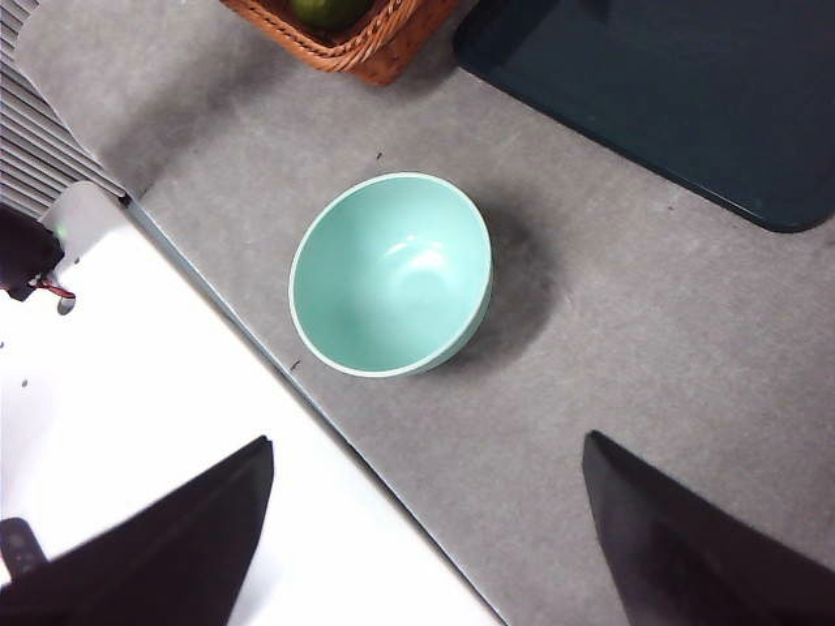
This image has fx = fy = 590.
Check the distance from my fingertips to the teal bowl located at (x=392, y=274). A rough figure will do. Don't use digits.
Twenty-six centimetres.
